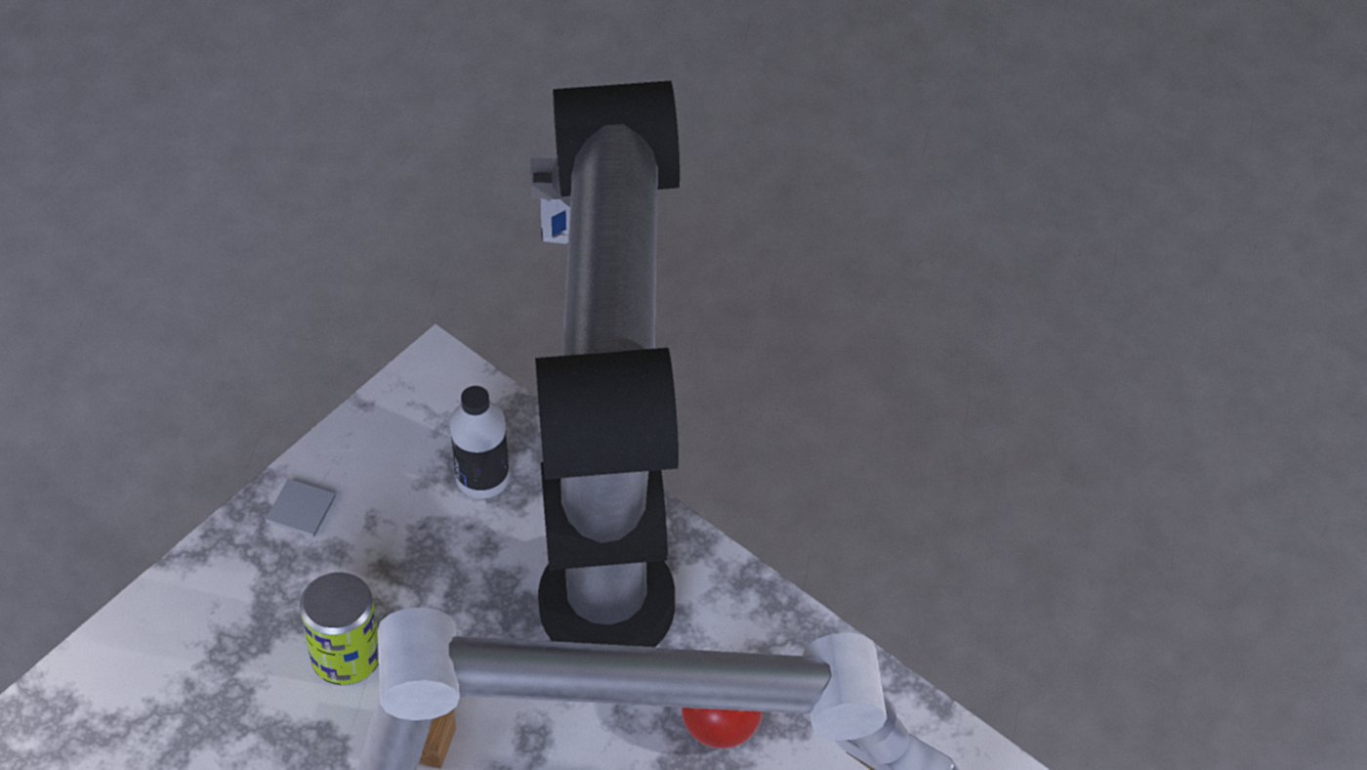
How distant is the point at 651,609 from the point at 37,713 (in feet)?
2.108

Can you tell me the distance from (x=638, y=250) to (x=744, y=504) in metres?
1.304

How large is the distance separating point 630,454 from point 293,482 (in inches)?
27.60

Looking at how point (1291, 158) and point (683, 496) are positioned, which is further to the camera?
point (1291, 158)

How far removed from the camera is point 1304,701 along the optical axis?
369.4 cm

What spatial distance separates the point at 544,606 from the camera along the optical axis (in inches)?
114.63

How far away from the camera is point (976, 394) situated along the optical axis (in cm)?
399.1

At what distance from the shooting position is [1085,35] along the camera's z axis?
4408 millimetres

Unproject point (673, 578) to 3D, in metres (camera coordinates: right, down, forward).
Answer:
(-0.011, 0.204, 2.937)

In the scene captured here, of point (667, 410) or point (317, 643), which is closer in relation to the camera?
point (667, 410)

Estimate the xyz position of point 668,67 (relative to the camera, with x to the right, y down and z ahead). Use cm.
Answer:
(-2.4, -49.6, 436.5)

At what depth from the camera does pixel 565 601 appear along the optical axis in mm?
2915

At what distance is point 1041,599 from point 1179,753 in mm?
287

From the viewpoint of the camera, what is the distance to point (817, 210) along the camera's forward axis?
4193mm

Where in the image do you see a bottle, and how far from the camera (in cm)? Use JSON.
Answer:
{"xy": [479, 445], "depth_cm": 295.4}

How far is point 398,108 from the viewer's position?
4.312 m

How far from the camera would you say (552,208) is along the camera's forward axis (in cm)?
302.7

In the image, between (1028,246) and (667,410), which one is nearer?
(667,410)
